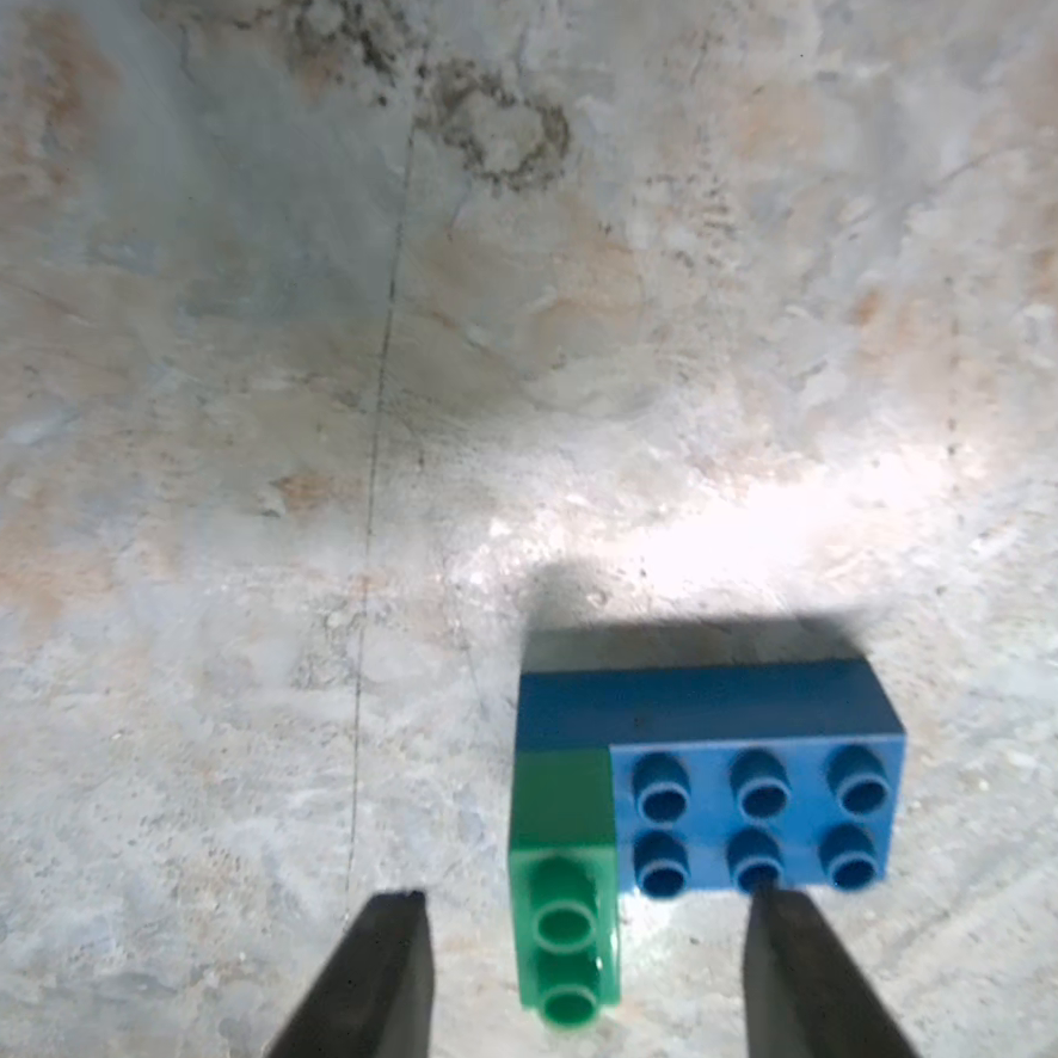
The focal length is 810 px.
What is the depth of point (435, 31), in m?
0.108
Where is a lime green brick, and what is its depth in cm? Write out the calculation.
Location: (560, 805)
Edges: (511, 892), (619, 886)
Span in pixels = √((619 - 511)² + (892 - 886)²) = 108 px
Real span ≈ 1.6 cm
Depth = focal length · real span / span in pixels = 810 · 1.6 / 108 = 12.0 cm
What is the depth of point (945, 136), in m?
0.112
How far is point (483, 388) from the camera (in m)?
0.127
